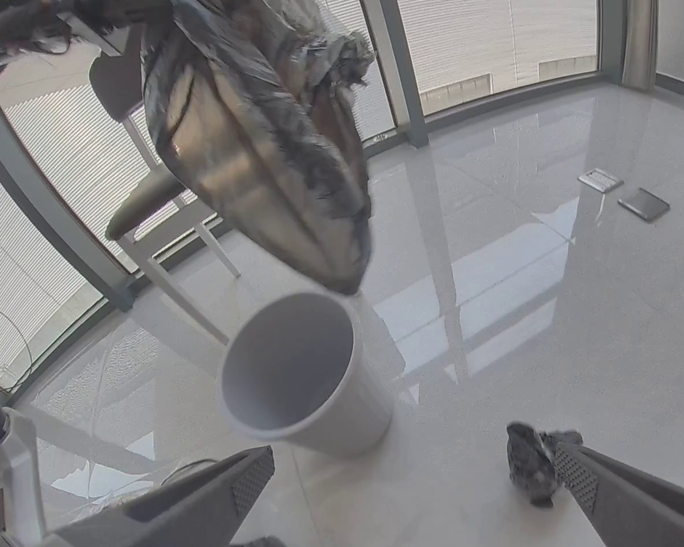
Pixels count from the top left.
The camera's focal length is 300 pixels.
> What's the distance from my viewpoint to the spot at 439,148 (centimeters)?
115.5 centimeters
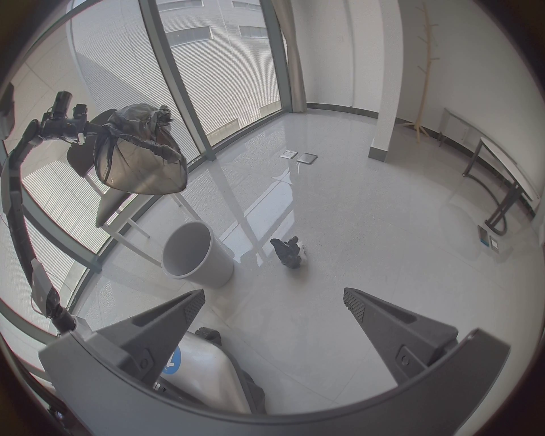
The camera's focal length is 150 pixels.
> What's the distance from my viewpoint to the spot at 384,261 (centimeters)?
51.5 centimeters
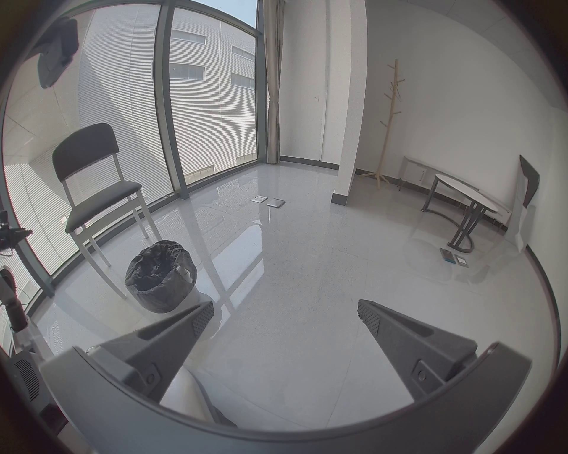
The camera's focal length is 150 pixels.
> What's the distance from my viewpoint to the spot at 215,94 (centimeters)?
130.0 centimeters
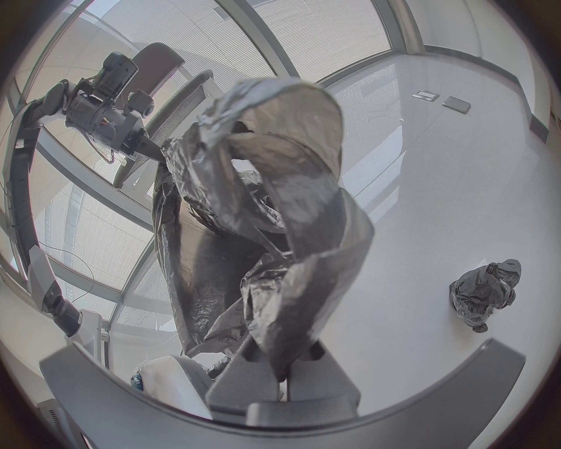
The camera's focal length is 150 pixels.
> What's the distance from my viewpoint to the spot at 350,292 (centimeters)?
29.3 centimeters
